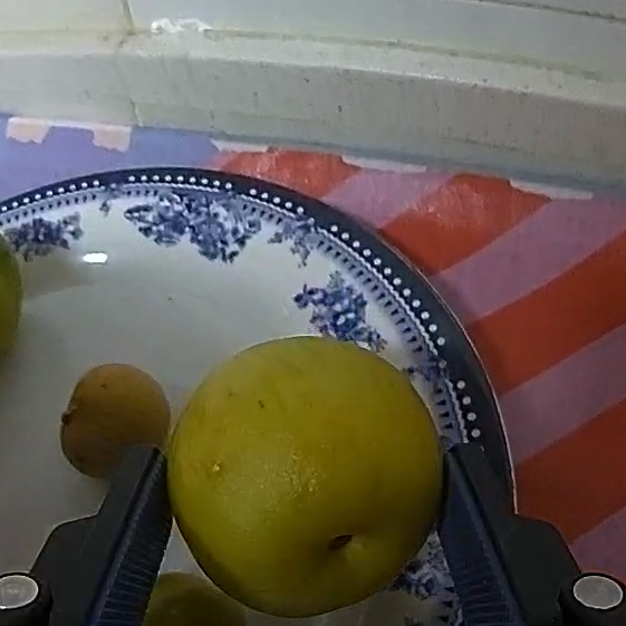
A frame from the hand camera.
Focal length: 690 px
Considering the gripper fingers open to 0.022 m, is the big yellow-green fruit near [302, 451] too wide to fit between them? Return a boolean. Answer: True
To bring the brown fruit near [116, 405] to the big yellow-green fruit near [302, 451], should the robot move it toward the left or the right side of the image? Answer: right
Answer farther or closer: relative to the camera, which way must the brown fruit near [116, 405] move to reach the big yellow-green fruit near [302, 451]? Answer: closer
